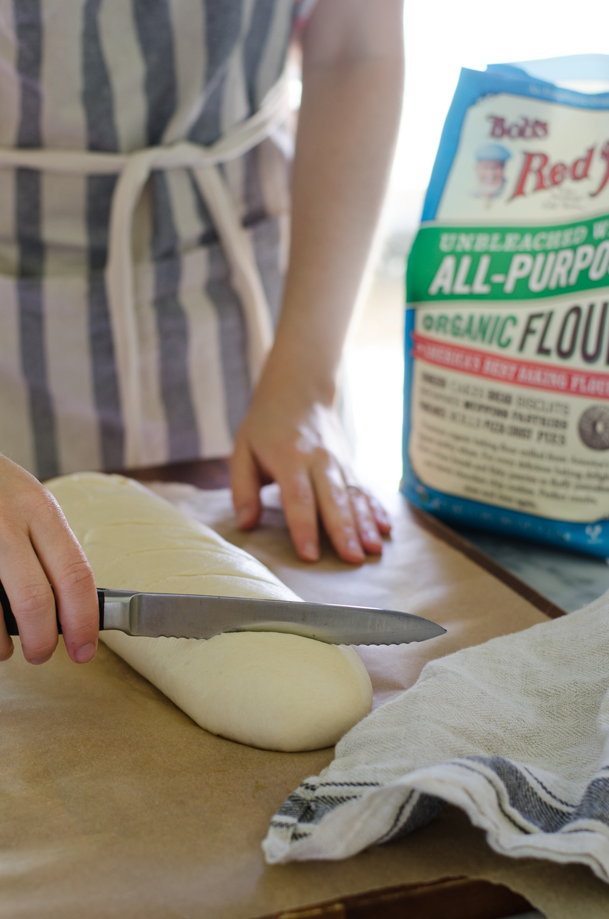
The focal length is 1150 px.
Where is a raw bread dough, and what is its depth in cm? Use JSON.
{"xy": [217, 665], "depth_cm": 68.2}
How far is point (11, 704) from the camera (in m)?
0.700
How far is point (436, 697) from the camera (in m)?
0.652
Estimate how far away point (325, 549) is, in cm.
90.1
